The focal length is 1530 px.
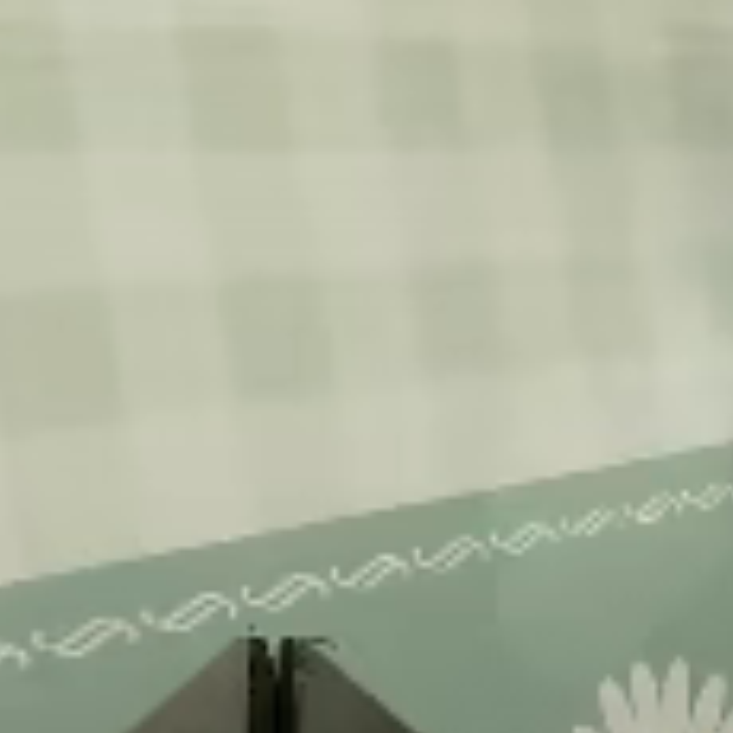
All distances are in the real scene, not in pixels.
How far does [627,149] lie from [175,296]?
0.217m

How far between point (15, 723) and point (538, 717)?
0.192 meters

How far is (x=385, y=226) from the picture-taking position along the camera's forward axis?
50.9cm

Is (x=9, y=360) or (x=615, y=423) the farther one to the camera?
(x=615, y=423)

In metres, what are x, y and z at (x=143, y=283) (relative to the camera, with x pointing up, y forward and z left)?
(0.024, 0.446, 0.065)

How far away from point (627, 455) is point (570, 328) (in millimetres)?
52

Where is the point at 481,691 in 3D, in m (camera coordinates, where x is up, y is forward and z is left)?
(-0.107, 0.500, -0.038)

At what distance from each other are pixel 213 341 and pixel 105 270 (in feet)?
0.132

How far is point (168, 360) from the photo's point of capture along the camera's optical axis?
0.448m

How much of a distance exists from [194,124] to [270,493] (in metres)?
0.114

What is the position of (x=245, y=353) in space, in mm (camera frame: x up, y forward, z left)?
(4, 465, 37)

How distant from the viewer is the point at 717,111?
629mm

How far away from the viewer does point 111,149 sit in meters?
0.447

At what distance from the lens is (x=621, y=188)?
1.921 feet

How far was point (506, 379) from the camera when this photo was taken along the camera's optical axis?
53.2 centimetres

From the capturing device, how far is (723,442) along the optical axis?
0.600 m

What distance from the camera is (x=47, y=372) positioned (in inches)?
16.61

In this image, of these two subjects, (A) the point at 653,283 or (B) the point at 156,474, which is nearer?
(B) the point at 156,474

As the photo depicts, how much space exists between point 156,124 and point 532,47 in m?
0.169

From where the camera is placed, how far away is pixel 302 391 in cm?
47.6
